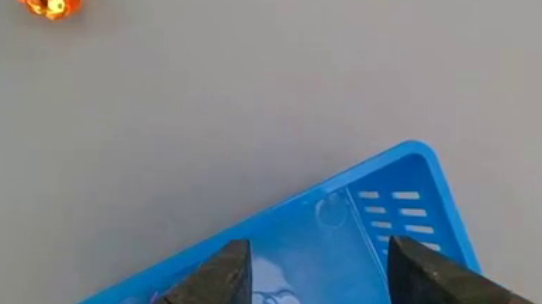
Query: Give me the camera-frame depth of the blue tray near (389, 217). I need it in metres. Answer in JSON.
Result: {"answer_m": 0.183}
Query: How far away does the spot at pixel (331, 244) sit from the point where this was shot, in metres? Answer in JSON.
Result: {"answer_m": 0.199}
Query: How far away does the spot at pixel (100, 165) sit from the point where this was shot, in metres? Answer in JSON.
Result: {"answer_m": 0.183}
